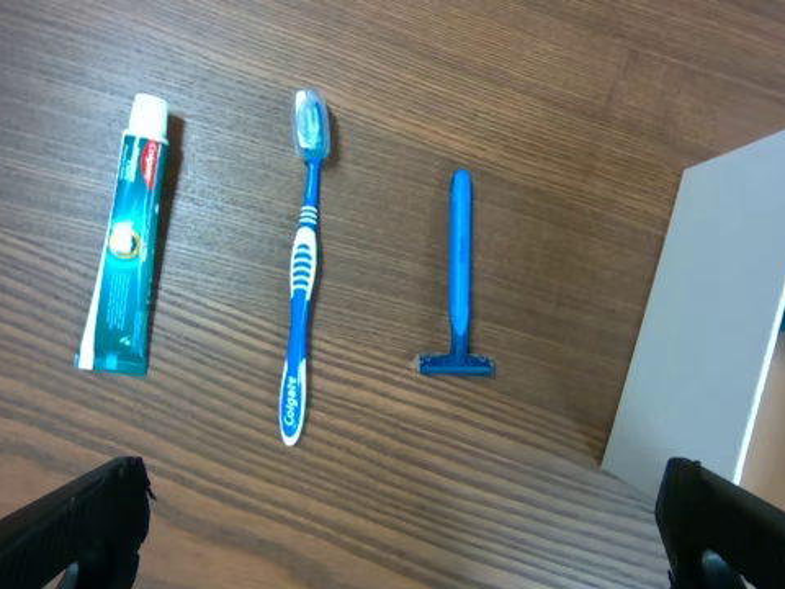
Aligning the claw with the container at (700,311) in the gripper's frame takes 5.7 in to the right and 1.9 in down.
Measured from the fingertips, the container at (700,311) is 8.7 in away.
